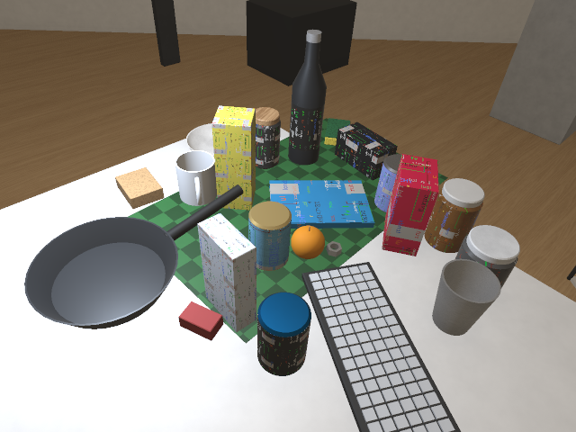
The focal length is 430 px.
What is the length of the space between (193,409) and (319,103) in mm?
655

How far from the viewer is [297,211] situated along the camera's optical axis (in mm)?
889

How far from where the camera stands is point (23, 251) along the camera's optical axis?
79.1cm

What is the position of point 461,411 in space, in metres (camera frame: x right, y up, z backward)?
(0.245, -0.276, -0.607)

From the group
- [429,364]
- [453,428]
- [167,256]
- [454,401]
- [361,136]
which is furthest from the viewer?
[361,136]

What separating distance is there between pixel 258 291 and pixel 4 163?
2139 mm

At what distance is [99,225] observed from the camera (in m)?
0.799

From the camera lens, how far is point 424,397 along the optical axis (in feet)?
1.983

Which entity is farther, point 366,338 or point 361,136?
point 361,136

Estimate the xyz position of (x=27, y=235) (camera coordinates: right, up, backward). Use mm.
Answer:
(-498, -37, -822)

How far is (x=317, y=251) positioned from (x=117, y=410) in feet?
1.312

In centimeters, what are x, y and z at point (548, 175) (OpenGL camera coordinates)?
(148.4, 23.3, -244.7)

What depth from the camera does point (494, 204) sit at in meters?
2.216

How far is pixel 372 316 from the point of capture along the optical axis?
703 millimetres

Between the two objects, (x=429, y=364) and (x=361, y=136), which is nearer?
(x=429, y=364)

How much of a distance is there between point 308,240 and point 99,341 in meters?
0.376

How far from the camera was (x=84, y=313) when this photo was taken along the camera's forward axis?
69.1 centimetres

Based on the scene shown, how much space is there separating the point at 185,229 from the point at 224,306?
18.8 centimetres

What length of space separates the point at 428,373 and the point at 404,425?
94 mm

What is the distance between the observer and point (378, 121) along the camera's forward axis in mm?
2814

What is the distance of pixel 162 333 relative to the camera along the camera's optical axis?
2.220 feet

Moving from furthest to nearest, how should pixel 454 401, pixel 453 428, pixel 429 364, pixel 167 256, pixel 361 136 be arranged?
1. pixel 361 136
2. pixel 167 256
3. pixel 429 364
4. pixel 454 401
5. pixel 453 428

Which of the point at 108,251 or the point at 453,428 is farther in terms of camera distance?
the point at 108,251
